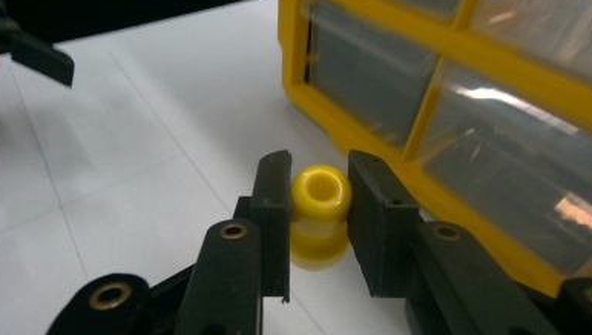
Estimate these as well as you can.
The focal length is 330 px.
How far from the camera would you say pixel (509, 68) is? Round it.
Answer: around 15 centimeters
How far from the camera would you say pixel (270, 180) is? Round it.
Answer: around 9 centimeters
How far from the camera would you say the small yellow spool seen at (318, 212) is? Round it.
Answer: around 8 centimeters
